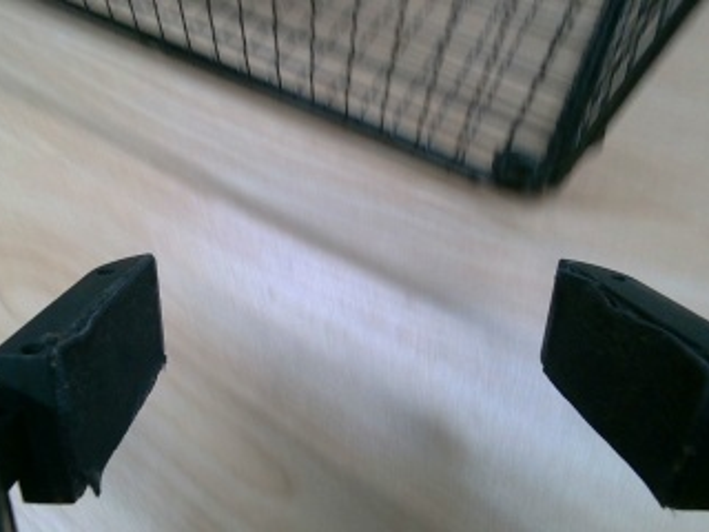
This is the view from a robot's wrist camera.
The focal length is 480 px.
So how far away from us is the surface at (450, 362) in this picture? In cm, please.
13.8
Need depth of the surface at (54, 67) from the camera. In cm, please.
17.8
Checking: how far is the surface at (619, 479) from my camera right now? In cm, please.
12.8
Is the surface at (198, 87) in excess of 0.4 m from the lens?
no
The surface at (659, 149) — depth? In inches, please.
7.2
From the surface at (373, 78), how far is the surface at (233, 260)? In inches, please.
3.6
